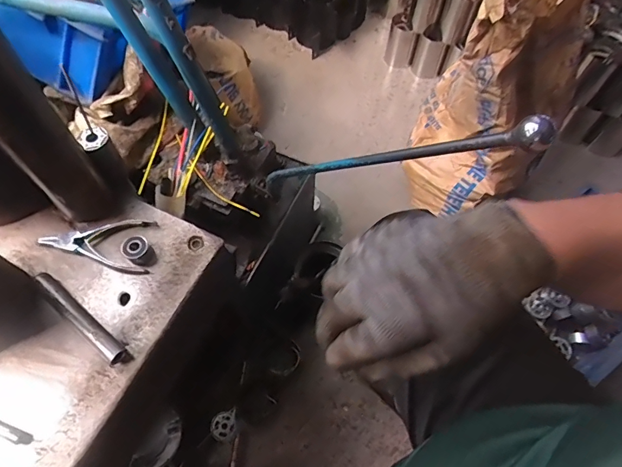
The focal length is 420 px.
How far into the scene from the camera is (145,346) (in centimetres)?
46.7

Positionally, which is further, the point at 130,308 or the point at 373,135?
the point at 373,135

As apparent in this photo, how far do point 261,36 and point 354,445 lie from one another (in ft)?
4.054

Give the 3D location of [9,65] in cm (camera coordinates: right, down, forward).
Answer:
(-26.1, -14.5, 36.6)

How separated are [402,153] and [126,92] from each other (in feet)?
1.588

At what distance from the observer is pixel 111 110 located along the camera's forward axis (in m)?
0.696

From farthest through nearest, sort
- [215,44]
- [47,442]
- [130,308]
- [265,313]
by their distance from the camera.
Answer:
[215,44] > [265,313] > [130,308] > [47,442]

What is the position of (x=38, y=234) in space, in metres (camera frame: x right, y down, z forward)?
(-0.342, 0.001, 0.532)

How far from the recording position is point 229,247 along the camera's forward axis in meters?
0.611

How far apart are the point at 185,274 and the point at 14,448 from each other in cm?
23.3

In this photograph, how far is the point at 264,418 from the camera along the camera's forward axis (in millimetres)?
817

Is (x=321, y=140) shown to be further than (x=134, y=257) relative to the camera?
Yes

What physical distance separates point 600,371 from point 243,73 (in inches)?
39.90

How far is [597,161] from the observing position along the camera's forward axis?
3.770 ft

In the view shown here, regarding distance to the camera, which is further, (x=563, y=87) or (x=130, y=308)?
(x=563, y=87)

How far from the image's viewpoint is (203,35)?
3.536ft

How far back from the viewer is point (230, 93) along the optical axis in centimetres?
105.9

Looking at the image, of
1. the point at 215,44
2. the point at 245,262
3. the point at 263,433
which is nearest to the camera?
the point at 245,262

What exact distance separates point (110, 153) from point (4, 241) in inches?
6.63

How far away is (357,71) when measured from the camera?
1.324 meters

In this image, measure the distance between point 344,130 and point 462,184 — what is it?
40.8 centimetres

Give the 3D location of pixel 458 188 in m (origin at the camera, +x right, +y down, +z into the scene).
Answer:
(0.322, -0.098, 0.924)

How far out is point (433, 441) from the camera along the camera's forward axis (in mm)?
454
